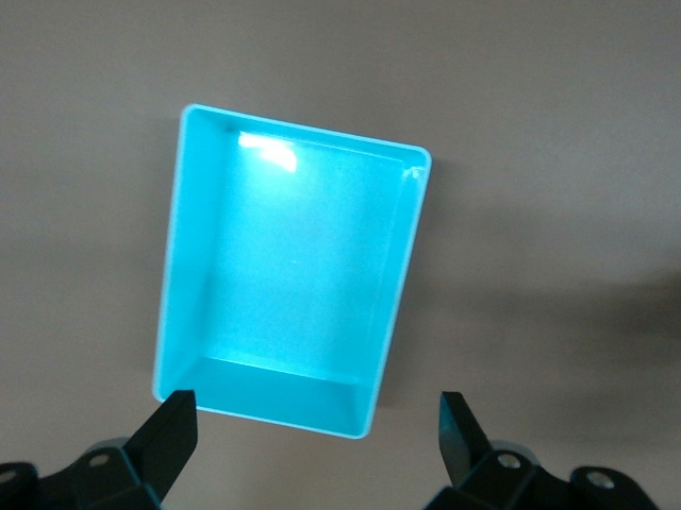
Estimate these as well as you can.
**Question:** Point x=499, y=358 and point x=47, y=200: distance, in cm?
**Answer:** 61.5 cm

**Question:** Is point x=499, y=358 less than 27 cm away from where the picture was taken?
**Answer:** nope

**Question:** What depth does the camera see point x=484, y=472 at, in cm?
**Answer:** 10.1 cm

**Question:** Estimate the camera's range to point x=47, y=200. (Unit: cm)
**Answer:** 51.1 cm

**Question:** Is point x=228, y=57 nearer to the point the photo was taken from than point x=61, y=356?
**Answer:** yep

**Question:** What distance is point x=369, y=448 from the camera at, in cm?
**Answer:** 57.9 cm

